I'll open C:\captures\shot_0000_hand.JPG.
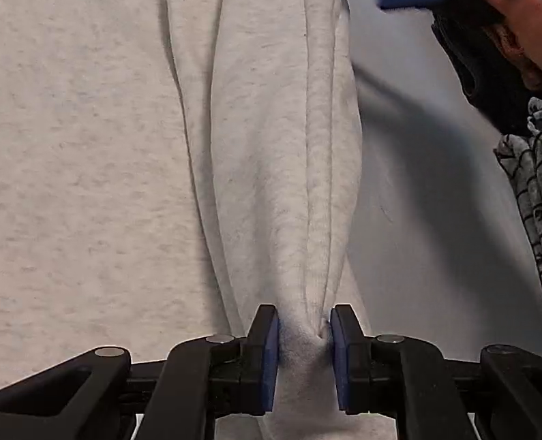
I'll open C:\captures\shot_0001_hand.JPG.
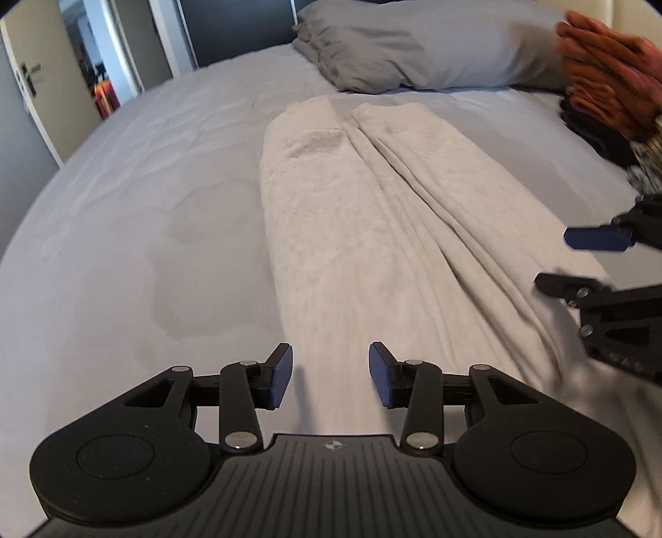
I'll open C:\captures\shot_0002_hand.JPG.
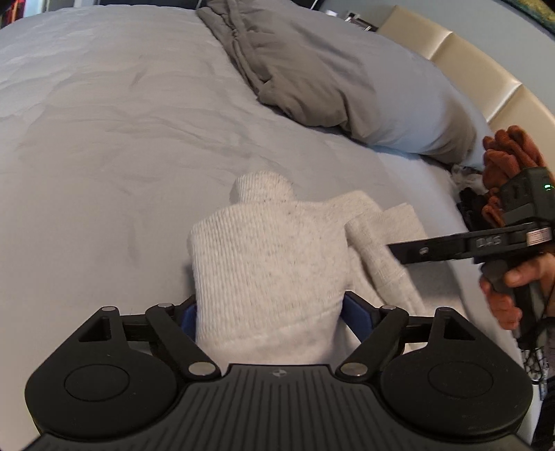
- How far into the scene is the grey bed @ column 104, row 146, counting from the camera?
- 17.7 centimetres
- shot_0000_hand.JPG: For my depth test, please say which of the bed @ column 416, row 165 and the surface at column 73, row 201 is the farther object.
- the bed @ column 416, row 165
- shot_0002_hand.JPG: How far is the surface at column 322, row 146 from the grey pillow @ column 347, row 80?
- 16.8 centimetres
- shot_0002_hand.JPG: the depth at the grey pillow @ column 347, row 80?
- 38.4 centimetres
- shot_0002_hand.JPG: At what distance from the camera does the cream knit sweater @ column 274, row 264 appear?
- 10.7 centimetres
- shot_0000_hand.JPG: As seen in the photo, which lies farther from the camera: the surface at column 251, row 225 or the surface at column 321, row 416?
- the surface at column 251, row 225
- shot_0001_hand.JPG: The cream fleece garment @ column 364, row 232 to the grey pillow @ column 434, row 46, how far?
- 53.9 centimetres
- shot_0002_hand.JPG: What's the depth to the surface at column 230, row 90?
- 32.7 centimetres
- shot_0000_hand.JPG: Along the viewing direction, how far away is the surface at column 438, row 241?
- 32.2 centimetres
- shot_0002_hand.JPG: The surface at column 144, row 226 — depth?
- 15.7 centimetres
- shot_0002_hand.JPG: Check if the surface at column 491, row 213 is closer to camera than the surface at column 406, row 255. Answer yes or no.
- no
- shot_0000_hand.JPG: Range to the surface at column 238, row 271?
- 17.6 centimetres
